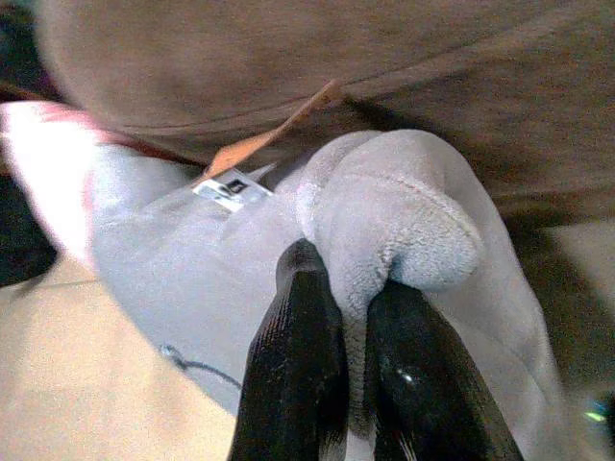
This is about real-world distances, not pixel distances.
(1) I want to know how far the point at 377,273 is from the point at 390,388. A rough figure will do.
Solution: Straight line: 2 cm.
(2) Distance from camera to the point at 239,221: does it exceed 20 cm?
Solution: Nope
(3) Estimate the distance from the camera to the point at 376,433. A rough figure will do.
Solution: Somewhere near 7 cm.
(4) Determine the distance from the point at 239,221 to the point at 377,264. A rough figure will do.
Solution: I'd say 11 cm.
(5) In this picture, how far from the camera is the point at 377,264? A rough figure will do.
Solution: I'd estimate 7 cm.
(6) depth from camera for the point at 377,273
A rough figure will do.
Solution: 7 cm.
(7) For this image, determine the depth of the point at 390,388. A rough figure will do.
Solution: The camera is 6 cm from the point at 390,388.
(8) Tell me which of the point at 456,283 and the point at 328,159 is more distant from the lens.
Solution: The point at 328,159 lies farther out.
